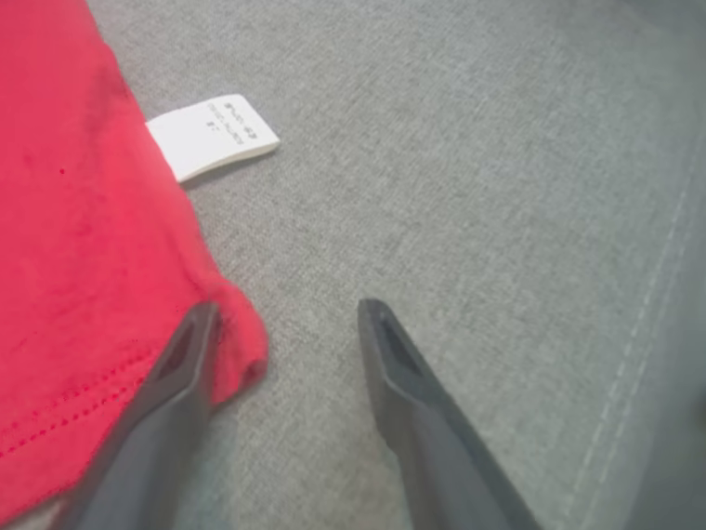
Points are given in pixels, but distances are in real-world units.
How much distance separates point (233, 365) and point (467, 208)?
0.07m

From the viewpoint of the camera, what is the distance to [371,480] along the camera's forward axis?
0.311ft

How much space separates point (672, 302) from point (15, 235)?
0.17m

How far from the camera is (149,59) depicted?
14.3cm

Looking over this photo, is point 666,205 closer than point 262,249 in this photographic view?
No

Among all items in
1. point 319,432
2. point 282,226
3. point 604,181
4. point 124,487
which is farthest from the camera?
point 604,181

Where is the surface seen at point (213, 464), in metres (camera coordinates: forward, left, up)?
(0.090, 0.028, -0.040)

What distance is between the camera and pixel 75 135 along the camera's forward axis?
0.396 ft

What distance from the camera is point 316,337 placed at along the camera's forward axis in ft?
0.35

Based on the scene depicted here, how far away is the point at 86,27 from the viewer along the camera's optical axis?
14.2 cm

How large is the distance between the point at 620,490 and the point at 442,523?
0.06m

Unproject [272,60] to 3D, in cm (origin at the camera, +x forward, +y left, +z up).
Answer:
(14.6, 2.6, 6.6)

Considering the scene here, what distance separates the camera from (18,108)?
0.12 metres

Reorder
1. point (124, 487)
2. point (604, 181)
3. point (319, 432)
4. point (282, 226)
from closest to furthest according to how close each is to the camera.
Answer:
point (124, 487), point (319, 432), point (282, 226), point (604, 181)

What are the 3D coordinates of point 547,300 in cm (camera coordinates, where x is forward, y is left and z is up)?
(12.1, -4.8, -0.9)

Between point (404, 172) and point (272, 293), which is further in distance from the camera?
point (404, 172)

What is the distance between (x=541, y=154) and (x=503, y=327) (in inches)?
2.27

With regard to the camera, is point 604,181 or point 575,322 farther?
point 604,181

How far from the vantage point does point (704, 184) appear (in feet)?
0.49

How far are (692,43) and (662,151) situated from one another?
0.07 meters

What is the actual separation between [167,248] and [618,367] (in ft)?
0.37

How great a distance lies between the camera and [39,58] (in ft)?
0.43

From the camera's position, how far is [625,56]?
171 mm
